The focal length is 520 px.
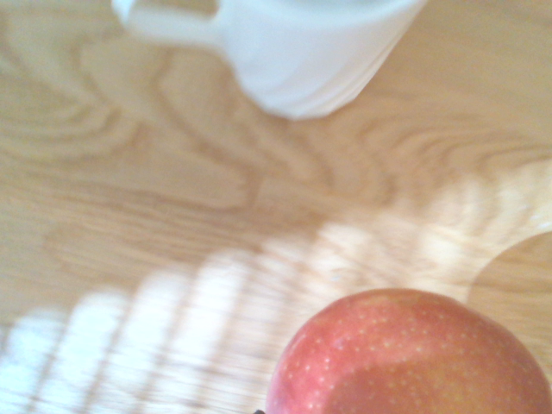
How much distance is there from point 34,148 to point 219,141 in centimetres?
5.1

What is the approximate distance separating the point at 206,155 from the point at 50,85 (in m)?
0.047

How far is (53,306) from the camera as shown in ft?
0.490

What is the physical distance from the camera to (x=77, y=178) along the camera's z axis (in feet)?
0.487

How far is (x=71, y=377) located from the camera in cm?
15.1

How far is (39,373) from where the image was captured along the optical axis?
15.0cm

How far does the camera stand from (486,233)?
0.155 meters

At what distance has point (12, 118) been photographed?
0.481 feet

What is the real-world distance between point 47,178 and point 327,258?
8.3cm

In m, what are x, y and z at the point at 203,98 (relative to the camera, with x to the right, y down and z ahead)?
(-0.021, -0.031, 0.150)

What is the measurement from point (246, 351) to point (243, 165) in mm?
54

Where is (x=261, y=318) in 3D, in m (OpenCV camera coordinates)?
(-0.004, 0.032, 0.153)

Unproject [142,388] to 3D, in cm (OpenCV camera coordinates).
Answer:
(-3.8, 5.2, 15.2)

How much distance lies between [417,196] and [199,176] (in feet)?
0.209

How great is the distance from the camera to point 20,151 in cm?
14.7

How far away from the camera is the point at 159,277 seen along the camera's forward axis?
151mm

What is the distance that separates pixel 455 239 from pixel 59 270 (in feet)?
0.377

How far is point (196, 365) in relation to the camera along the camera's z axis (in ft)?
0.501
